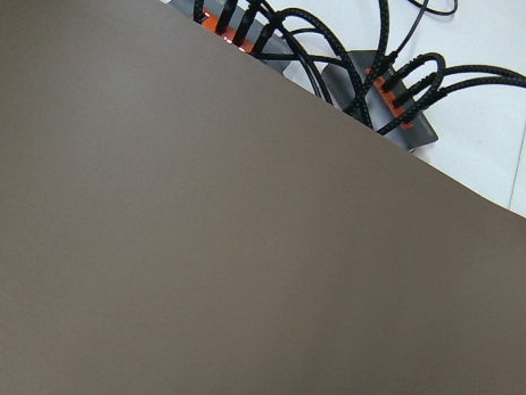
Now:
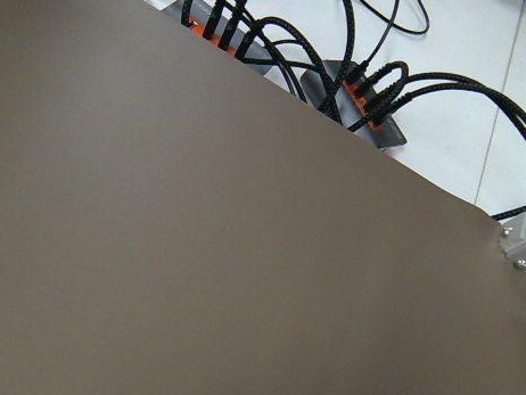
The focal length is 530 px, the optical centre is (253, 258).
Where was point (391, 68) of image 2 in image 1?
[423, 60]
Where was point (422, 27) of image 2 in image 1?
[450, 7]
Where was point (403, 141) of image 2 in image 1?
[434, 138]
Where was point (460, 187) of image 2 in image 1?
[493, 184]
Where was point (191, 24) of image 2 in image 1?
[203, 17]
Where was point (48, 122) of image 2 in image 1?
[49, 144]
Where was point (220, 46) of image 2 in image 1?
[235, 40]
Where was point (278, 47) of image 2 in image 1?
[297, 37]
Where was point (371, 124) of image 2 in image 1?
[402, 124]
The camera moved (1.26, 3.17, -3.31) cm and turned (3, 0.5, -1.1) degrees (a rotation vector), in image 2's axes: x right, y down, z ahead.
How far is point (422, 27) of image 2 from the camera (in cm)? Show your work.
Same point in image 1: (450, 7)
Lens distortion: small
Without the rotation = (450, 7) rotated by (-3, -0.5, 1.1) degrees = (445, 45)
Disparity in x = 445 − 422 = 23 px
Pixels from centre = 445 − 253 = 192 px
Depth = (focal length × move right − pixels from centre × move ahead) ÷ disparity = (530 × 1.26 − 192 × (-3.31)) ÷ 23 = (667.8 − (-635.52)) ÷ 23 = 1303.32 ÷ 23 = 56.7 cm
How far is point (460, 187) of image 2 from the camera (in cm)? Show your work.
Same point in image 1: (493, 184)
Lens distortion: small
Without the rotation = (493, 184) rotated by (-3, -0.5, 1.1) degrees = (487, 217)
Disparity in y = 217 − 187 = 30 px
Pixels from centre = 217 − 258 = -41 px
Depth = (focal length × move down − pixels from centre × move ahead) ÷ disparity = (530 × 3.17 − (-41) × (-3.31)) ÷ 30 = (1680.1 − 135.71) ÷ 30 = 1544.39 ÷ 30 = 51.5 cm
